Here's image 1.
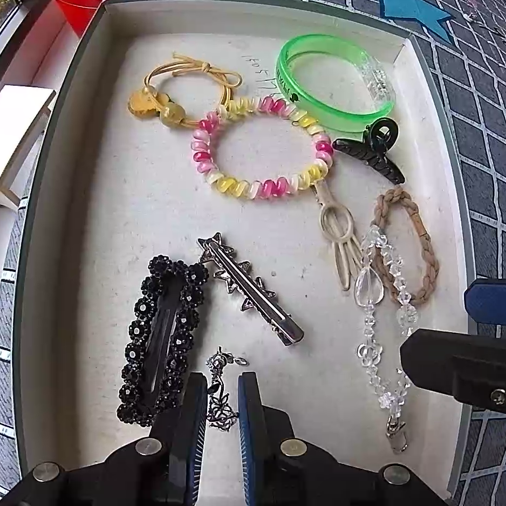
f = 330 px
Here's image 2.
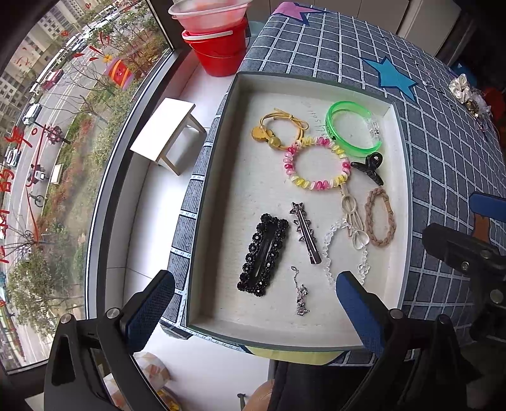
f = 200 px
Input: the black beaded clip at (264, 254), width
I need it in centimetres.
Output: It measures about 3.1 cm.
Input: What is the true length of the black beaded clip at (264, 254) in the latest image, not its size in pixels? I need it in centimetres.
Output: 8.1 cm, roughly.
